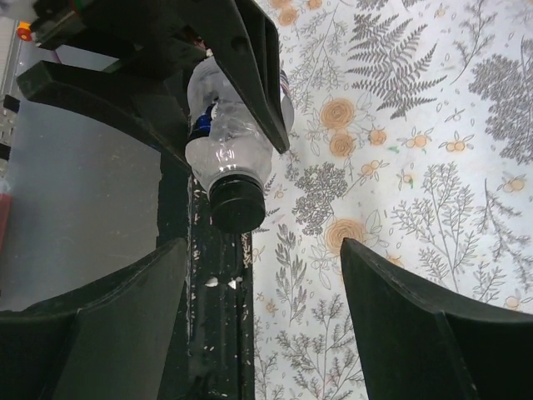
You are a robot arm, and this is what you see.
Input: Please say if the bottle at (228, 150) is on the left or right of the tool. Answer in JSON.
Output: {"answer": "left"}
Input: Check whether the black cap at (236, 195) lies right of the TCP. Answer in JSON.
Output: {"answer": false}
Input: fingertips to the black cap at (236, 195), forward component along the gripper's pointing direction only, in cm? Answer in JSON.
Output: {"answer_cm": 3.0}
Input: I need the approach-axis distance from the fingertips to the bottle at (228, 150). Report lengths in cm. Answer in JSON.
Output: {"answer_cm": 6.1}
